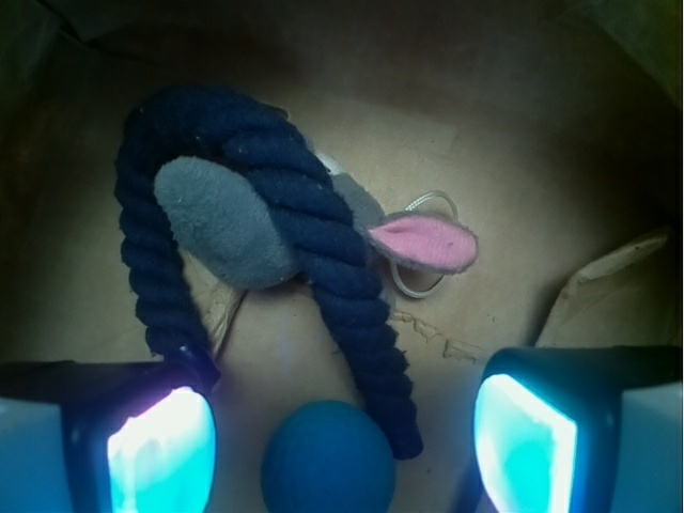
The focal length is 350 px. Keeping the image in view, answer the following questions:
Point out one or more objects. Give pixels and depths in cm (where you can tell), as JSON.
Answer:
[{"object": "pink ear", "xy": [429, 244], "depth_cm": 9.0}, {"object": "grey plush mouse", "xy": [220, 224], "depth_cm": 7.8}, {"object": "dark navy rope", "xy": [363, 321]}, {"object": "blue ball", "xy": [328, 457], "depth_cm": 9.5}]

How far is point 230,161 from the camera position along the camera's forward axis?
0.08 m

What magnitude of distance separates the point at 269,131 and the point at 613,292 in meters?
0.12

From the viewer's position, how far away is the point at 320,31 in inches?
4.48

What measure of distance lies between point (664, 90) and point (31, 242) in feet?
0.69

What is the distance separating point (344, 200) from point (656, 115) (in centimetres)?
9.7

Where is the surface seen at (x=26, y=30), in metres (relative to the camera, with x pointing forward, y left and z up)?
(0.097, 0.094, 0.073)

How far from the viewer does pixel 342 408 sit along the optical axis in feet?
0.34

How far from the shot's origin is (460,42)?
0.345 ft

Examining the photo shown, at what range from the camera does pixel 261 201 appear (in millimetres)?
81

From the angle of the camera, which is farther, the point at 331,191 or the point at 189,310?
the point at 189,310

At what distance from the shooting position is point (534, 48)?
0.10 m

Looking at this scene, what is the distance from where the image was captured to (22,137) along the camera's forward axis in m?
0.12

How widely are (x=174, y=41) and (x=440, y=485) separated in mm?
188

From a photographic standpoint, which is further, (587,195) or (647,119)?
(587,195)

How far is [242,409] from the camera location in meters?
0.12

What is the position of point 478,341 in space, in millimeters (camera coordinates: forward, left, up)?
(123, -54, -28)

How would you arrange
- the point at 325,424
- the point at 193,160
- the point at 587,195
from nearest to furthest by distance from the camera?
the point at 193,160 < the point at 325,424 < the point at 587,195
